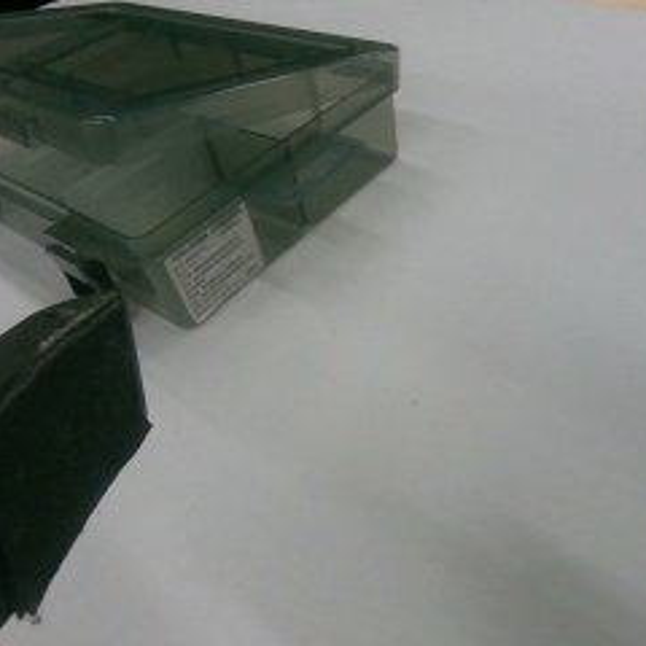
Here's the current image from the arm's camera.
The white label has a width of 0.033 m.
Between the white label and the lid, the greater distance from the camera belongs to the lid.
